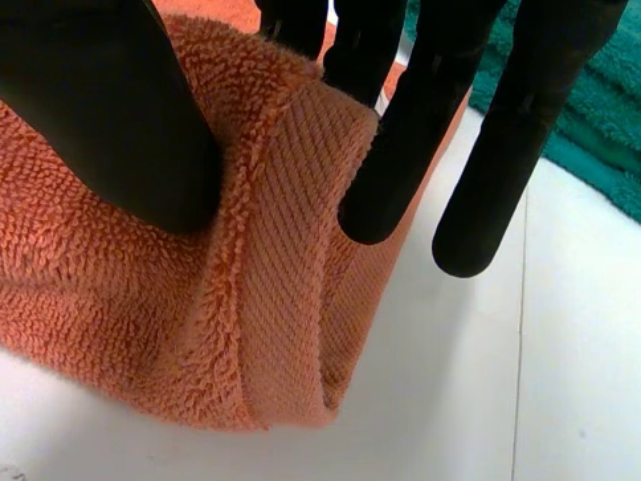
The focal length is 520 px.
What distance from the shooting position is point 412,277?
0.176m

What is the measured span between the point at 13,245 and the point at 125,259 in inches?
0.98

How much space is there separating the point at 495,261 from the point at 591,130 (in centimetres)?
10.4

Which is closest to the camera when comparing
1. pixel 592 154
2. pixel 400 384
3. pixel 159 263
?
pixel 159 263

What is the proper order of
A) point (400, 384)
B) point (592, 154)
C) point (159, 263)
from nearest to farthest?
point (159, 263) < point (400, 384) < point (592, 154)

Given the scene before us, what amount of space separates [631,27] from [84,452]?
0.274 metres

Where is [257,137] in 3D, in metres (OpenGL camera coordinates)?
(-0.010, 0.017, -0.085)

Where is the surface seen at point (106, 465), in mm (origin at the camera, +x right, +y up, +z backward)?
(-47, -49, -110)

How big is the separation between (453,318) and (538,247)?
0.203ft

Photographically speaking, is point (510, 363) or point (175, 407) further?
point (510, 363)

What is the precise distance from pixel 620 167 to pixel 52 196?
24.7cm

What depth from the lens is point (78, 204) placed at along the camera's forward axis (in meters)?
0.110

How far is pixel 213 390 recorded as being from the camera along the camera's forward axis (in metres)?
0.108

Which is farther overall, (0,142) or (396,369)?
(396,369)

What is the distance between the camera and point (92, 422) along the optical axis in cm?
11.3

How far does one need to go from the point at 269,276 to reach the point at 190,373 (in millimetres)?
29

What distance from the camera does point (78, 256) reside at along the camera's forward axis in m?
0.109

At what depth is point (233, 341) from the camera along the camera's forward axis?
102 millimetres

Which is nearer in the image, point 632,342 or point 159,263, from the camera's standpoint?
point 159,263

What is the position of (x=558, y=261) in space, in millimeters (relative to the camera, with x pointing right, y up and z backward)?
(93, -8, -207)

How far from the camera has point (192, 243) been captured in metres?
0.106

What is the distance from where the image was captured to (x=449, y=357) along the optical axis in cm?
16.1

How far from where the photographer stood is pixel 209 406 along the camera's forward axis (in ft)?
0.362
